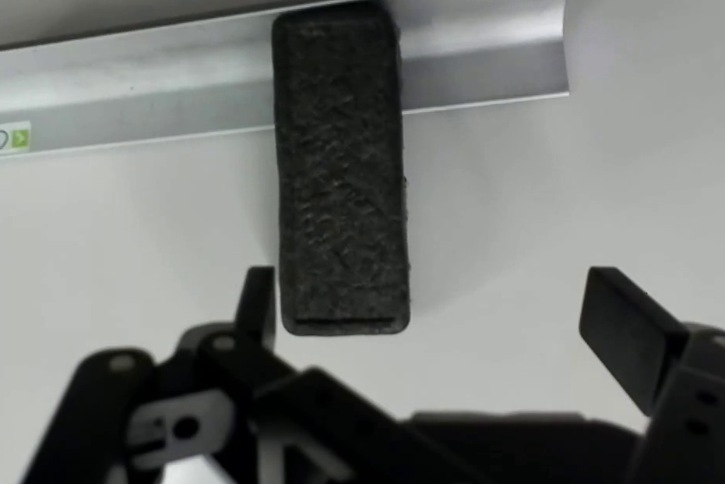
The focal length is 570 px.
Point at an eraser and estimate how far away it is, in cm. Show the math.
Pixel: (343, 176)
Opposite edges: (334, 6), (347, 335)
Size in pixels = √((347 - 334)² + (335 - 6)²) = 329 px
True size ≈ 12.7 cm
Distance from the camera = focal length · true size / size in pixels = 570 · 12.7 / 329 = 22.0 cm
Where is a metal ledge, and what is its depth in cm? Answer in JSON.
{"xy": [128, 98], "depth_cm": 28.5}
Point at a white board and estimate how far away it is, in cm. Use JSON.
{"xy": [128, 252], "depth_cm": 28.3}
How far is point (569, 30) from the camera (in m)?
0.247
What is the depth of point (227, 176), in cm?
27.4
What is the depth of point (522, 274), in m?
0.239
